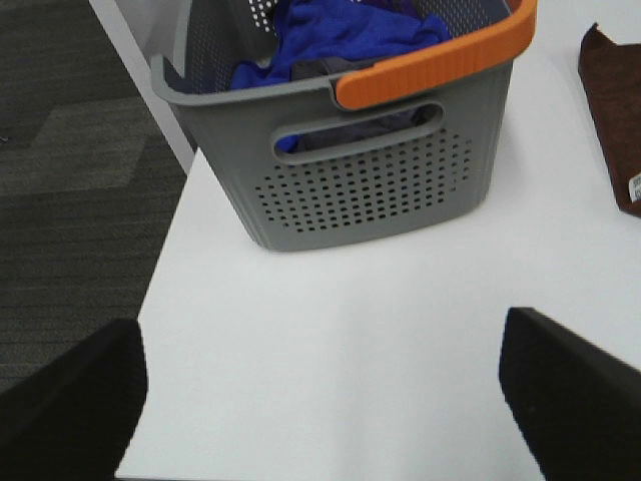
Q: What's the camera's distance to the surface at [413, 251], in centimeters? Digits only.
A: 44.1
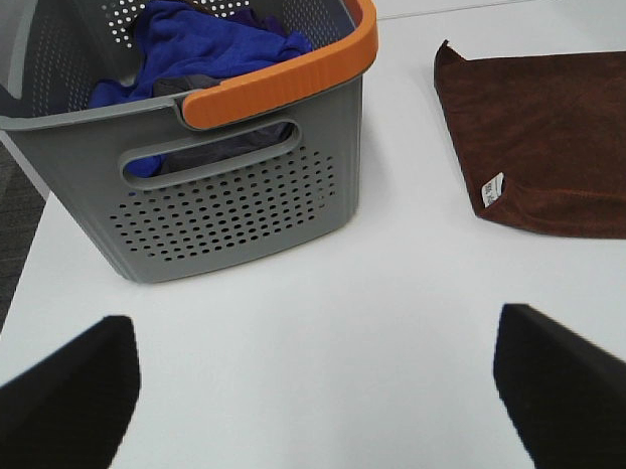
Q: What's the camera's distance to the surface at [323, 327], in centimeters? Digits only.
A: 40.2
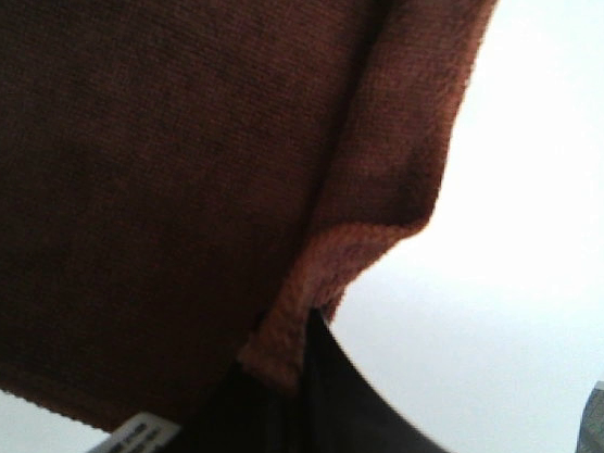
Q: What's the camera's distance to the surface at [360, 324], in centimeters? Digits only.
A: 18.0
